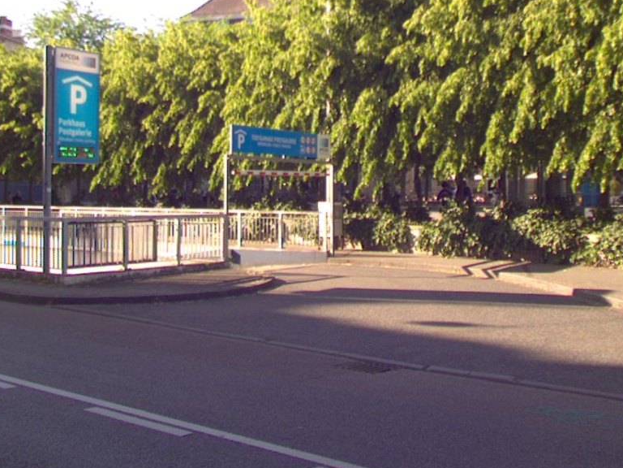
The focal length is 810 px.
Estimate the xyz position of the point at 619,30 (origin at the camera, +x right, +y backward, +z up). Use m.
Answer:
(5.37, -14.38, 3.48)

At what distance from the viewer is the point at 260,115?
903 inches

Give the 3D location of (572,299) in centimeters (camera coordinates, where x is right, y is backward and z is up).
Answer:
(383, -1237, -92)

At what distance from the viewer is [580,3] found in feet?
49.6

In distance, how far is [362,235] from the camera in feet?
69.3

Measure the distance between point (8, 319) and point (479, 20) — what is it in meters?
11.6

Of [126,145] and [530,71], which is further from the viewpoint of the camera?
[126,145]

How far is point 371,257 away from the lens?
19787 millimetres

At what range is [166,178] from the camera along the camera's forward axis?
27966 millimetres

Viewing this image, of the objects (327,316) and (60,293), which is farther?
(60,293)

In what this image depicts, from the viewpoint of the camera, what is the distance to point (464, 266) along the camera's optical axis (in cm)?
1715

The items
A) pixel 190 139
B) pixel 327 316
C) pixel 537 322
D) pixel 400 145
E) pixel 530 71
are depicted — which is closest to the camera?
pixel 537 322

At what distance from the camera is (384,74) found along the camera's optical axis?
19466 mm

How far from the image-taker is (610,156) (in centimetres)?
1527

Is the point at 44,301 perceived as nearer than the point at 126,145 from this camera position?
Yes

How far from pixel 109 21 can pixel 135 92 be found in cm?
2751

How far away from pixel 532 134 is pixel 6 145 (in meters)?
23.6

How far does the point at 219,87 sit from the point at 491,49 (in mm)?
10940

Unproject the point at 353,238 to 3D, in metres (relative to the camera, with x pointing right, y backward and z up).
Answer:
(1.07, -21.45, -0.09)

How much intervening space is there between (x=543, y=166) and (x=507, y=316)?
6391 mm

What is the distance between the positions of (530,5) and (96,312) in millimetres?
10058

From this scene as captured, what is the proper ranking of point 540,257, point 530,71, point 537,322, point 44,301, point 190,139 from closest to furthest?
1. point 537,322
2. point 44,301
3. point 530,71
4. point 540,257
5. point 190,139

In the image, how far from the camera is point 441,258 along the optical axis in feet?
62.2
